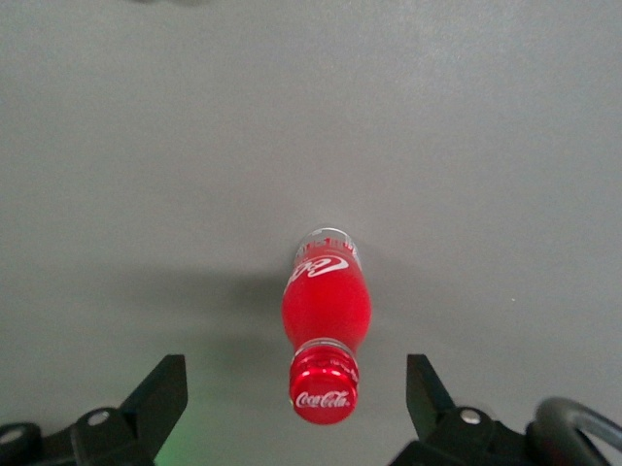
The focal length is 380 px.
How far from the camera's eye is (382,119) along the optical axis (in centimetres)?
29.4

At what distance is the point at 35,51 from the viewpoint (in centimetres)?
28.3

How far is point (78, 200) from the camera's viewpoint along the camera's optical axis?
30.9 centimetres

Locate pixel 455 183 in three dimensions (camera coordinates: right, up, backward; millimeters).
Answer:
(114, 41, -305)

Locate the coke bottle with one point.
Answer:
(325, 334)

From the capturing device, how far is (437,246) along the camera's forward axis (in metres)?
0.32

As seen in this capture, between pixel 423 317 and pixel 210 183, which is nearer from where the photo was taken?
pixel 210 183

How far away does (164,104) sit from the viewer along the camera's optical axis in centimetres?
29.2

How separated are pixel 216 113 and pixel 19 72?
0.15m

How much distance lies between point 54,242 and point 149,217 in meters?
0.09

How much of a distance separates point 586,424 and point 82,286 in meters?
0.42

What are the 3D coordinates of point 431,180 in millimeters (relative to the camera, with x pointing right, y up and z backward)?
(95, 44, -304)

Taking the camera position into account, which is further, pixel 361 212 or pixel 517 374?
pixel 517 374

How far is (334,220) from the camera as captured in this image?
12.25 inches

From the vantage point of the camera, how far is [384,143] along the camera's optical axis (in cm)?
29.8

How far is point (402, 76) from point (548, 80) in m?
0.11

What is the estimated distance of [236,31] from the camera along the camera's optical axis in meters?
0.28

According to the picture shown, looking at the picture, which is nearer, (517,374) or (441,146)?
(441,146)
